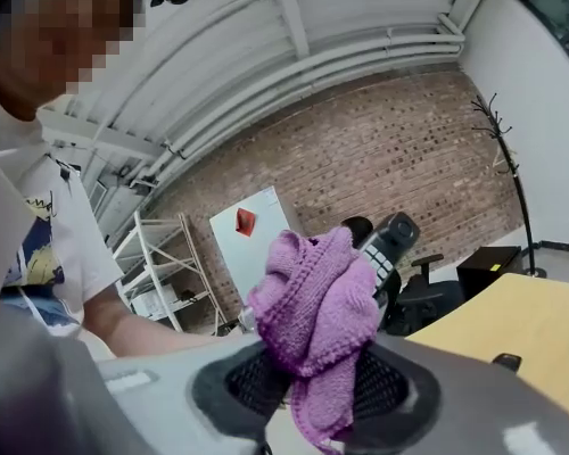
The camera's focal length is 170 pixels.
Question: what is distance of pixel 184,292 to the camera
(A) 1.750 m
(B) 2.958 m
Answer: A

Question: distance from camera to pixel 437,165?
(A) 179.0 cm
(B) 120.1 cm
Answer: B

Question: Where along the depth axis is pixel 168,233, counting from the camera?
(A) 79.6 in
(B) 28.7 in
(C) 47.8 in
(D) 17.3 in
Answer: A

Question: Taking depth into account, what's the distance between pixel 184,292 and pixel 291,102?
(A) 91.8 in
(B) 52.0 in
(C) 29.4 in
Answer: A

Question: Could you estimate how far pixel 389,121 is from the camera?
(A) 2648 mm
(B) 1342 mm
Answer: B

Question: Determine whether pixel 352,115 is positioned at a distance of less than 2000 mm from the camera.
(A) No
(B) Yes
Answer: B

